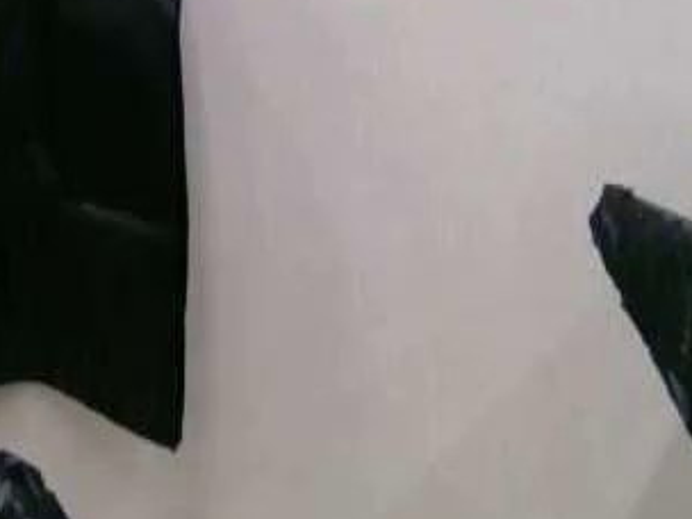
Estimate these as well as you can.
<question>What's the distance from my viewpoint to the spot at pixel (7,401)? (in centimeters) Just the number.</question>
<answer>51.6</answer>
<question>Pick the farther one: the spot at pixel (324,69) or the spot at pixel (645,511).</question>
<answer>spot at pixel (645,511)</answer>
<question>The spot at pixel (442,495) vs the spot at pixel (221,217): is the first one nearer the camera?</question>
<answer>no</answer>
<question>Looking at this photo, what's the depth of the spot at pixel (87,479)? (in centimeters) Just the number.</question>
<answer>54.4</answer>
